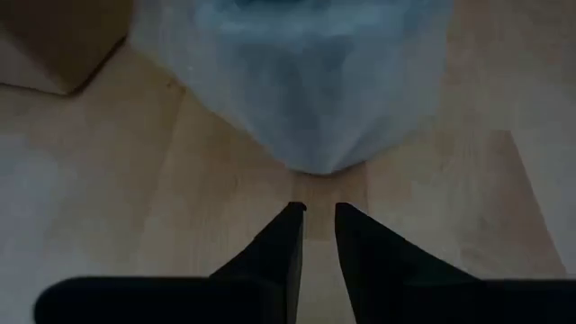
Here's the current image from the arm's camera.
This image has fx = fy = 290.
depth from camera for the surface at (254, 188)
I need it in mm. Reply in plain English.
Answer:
Looking through the camera, the surface at (254, 188) is about 174 mm away.
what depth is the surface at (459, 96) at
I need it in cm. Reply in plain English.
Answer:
The distance between the lens and the surface at (459, 96) is 18.7 cm.
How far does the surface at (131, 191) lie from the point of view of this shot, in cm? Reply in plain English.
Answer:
Looking through the camera, the surface at (131, 191) is about 18.4 cm away.
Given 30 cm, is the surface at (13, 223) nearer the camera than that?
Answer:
yes
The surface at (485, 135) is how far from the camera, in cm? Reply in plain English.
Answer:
From the viewpoint of this photo, the surface at (485, 135) is 17.1 cm away.
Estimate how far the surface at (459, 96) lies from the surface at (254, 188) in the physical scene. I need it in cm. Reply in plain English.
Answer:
Taking depth into account, the surface at (254, 188) and the surface at (459, 96) are 14.4 cm apart.
